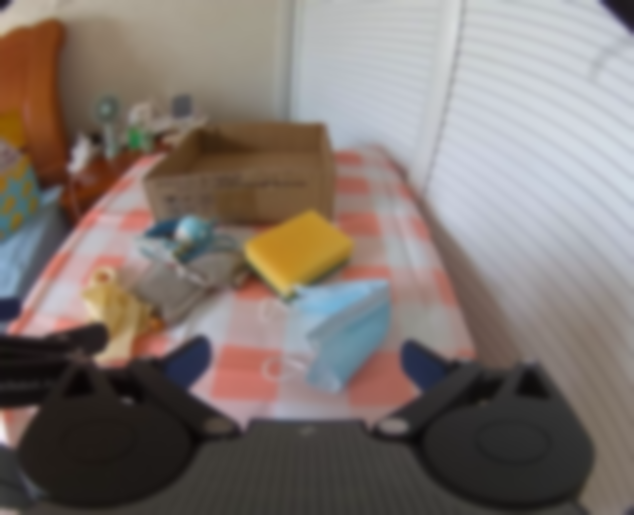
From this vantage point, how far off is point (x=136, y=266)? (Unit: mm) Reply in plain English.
Close to 329 mm.
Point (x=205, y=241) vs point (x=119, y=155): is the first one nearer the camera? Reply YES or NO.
YES
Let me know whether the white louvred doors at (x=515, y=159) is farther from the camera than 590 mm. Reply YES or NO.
NO
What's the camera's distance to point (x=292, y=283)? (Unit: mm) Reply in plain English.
It's about 279 mm away.
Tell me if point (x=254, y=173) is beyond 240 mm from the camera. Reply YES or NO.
YES
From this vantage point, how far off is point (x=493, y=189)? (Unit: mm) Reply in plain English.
I'd estimate 343 mm.
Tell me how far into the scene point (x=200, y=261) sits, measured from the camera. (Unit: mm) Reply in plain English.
It's roughly 302 mm from the lens.
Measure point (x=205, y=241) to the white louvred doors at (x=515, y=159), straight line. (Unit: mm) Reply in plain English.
About 405 mm, straight-line.
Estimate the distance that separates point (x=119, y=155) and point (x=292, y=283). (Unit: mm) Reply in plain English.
About 834 mm, straight-line.
